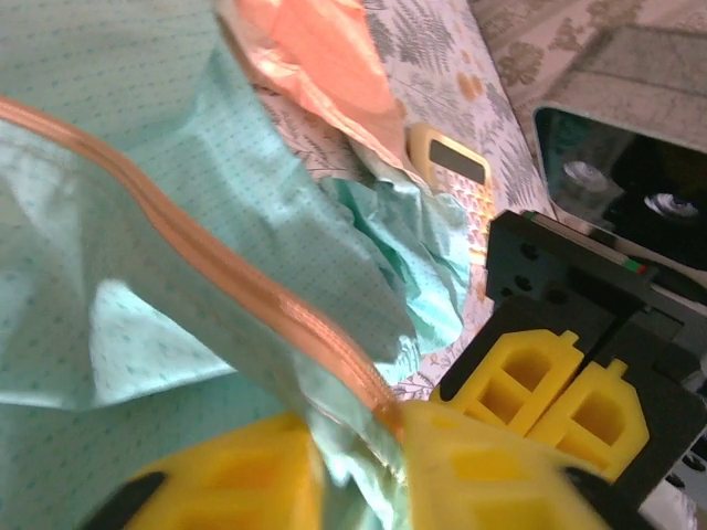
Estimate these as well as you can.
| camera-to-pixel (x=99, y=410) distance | 17 cm |
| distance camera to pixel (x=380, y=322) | 27 cm |
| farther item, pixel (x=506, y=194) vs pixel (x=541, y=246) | pixel (x=506, y=194) |
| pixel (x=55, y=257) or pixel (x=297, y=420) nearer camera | pixel (x=297, y=420) |
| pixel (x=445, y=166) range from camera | 41 cm |
